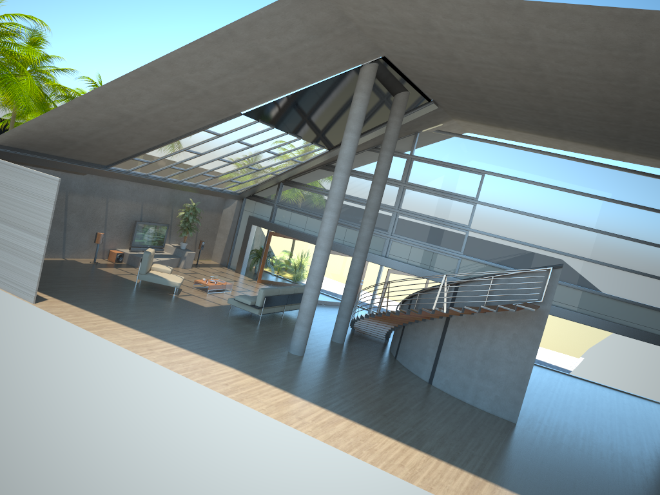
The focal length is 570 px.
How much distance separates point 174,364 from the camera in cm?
1084

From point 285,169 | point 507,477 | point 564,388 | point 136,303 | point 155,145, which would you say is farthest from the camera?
point 285,169

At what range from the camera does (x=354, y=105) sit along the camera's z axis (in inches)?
509

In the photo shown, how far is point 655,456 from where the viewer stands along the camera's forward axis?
12772 mm

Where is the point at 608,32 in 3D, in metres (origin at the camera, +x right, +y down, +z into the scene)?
(4.06, -3.13, 8.33)

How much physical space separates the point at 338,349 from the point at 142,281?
627 centimetres

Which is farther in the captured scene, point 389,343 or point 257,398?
point 389,343

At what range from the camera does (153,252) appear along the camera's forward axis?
1653 centimetres

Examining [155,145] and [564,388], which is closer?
[155,145]

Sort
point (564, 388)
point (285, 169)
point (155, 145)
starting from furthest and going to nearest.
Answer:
1. point (285, 169)
2. point (564, 388)
3. point (155, 145)

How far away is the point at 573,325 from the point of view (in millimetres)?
33368

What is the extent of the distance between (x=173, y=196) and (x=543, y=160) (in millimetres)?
12597

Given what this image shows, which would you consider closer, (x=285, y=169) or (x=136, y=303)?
(x=136, y=303)

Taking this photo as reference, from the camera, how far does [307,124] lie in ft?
52.1

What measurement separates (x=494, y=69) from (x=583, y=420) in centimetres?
878

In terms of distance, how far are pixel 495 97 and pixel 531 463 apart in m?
8.34

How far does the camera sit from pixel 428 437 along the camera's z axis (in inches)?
411

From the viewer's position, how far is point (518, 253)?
17657mm

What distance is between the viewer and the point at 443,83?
13867 millimetres

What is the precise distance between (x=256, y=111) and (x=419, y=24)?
17.8 feet

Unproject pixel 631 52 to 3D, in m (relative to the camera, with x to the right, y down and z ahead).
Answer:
(4.67, -3.02, 8.87)

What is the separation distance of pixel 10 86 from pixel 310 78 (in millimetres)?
10101

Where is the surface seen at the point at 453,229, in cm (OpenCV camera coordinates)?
(396, -57, 1833)
